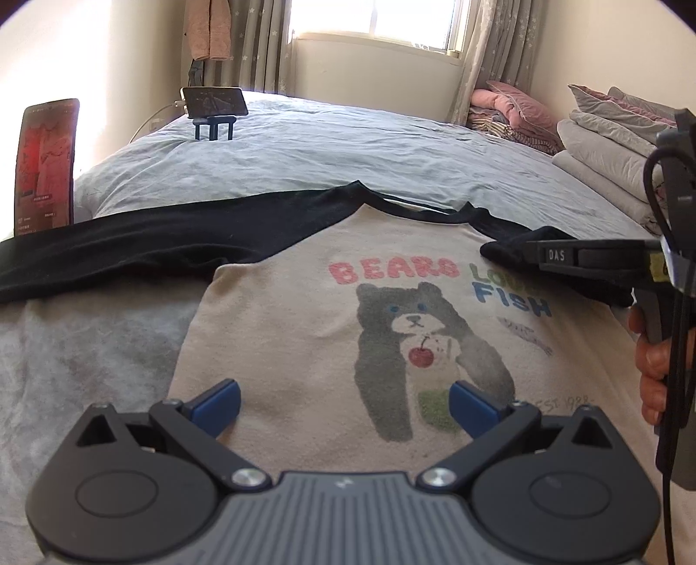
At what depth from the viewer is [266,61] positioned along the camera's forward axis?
1706mm

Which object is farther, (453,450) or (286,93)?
(286,93)

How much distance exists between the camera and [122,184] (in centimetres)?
33.0

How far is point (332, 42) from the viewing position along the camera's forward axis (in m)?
1.759

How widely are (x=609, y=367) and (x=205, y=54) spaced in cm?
230.2

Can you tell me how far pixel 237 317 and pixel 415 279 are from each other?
5.50 inches

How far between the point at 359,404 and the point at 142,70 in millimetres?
2119

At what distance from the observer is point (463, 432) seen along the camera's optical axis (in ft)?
0.500

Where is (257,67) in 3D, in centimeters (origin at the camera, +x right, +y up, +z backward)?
(-58.6, 162.2, -171.9)

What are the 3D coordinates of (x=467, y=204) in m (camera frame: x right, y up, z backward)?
(0.158, 0.130, -0.382)

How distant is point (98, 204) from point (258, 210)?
218 millimetres

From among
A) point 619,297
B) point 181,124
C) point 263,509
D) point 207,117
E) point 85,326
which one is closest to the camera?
point 263,509

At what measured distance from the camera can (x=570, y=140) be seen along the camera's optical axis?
1.013m

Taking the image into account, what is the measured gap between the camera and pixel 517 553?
3.6 centimetres

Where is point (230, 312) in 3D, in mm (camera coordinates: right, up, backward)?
(-70, -4, -192)

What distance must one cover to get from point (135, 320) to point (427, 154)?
67.3 cm

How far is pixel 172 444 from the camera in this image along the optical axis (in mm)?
71

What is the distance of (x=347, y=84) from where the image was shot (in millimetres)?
1983

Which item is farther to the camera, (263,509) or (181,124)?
(181,124)

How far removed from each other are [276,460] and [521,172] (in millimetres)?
933

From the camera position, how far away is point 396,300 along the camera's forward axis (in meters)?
0.230

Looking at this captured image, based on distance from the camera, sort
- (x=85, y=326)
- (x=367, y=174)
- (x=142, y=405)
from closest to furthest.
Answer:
(x=142, y=405) → (x=85, y=326) → (x=367, y=174)

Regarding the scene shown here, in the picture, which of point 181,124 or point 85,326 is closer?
point 85,326
